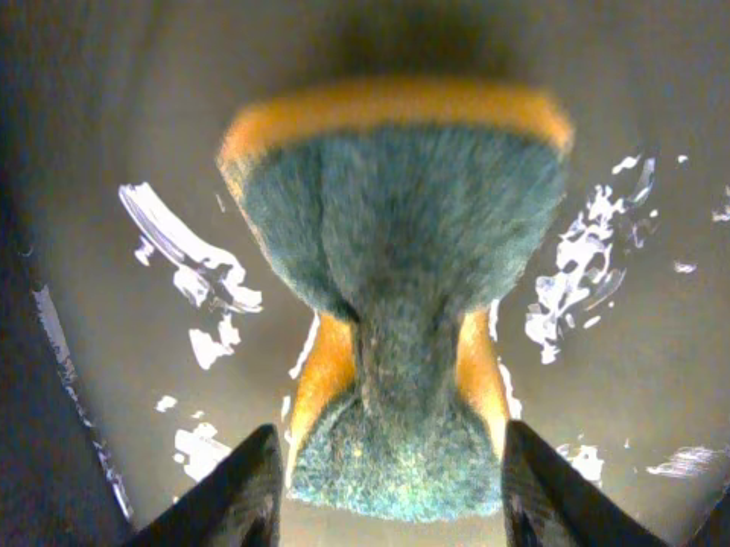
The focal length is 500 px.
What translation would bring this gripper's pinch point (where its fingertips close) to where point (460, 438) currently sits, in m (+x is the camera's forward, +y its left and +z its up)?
(0.002, -0.014, 0.001)

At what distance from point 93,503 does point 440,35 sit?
6.09 inches

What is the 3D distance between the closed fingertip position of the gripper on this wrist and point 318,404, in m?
0.021

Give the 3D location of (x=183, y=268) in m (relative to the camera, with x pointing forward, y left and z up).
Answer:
(0.114, 0.041, 0.001)

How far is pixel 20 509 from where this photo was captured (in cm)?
12.1

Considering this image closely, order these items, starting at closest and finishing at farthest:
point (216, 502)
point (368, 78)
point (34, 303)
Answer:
point (216, 502) < point (368, 78) < point (34, 303)

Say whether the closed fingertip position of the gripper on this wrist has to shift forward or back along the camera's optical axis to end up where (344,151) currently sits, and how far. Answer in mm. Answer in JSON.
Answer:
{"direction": "back", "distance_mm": 24}

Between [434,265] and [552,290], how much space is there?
44 millimetres

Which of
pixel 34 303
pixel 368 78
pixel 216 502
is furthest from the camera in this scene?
pixel 34 303

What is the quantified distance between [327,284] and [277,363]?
0.160ft

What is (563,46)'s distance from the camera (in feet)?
0.274

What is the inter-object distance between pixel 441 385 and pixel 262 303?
0.161 ft

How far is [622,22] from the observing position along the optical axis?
0.265 feet

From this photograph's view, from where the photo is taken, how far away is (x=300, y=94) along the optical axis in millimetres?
91

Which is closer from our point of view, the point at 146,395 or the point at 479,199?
the point at 479,199

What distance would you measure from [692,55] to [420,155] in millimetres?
55

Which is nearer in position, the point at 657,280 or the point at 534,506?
the point at 534,506

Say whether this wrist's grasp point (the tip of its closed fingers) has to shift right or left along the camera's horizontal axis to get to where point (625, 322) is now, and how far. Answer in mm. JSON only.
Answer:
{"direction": "right", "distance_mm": 55}

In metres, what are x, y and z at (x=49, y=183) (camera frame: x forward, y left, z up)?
(0.106, 0.066, 0.019)

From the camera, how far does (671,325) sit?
0.109 meters

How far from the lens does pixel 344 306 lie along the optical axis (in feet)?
0.286

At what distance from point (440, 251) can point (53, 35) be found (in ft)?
0.262

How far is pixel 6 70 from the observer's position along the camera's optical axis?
9.6 centimetres

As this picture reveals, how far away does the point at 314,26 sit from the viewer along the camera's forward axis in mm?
86

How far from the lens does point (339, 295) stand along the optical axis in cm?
8.5

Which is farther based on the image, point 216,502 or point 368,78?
point 368,78

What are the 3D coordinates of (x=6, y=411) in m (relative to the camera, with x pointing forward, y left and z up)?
(0.115, 0.080, -0.031)
